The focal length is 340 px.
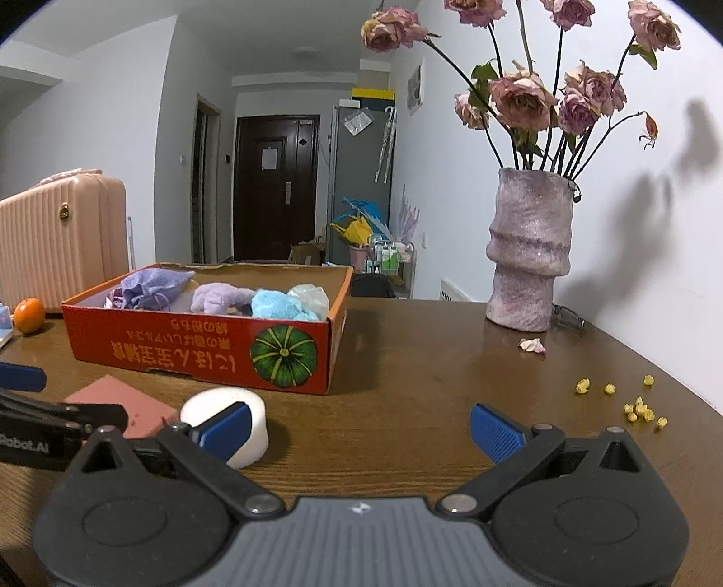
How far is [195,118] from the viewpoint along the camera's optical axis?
2.682m

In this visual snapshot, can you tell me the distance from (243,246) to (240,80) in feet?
8.068

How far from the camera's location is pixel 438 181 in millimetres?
1539

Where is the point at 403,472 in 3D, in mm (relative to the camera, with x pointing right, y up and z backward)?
(28, -99, -211)

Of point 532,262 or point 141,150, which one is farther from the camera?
point 141,150

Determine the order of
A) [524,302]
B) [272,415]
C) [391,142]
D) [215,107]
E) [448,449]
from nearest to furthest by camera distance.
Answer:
[448,449] → [272,415] → [524,302] → [391,142] → [215,107]

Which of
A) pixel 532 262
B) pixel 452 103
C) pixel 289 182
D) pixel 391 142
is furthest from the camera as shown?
pixel 289 182

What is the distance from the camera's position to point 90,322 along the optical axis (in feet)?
0.903

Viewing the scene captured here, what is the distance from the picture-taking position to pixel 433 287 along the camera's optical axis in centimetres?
164.8

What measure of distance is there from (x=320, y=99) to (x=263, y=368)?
4796 millimetres

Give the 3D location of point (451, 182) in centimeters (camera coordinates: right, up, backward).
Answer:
(39.7, 64.3, -137.0)

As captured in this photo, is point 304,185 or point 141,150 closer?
point 141,150

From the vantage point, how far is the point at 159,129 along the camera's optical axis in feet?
6.718

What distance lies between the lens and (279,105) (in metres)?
3.834

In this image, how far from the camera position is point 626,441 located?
0.221ft

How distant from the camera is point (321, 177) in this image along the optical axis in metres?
4.349

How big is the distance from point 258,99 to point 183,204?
86.06 inches

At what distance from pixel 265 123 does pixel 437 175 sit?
3603 mm

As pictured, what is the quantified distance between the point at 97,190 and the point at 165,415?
1.469 ft

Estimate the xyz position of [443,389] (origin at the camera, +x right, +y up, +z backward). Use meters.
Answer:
(0.078, -0.062, -0.316)

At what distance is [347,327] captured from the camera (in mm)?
452

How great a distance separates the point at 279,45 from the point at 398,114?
177.8 centimetres
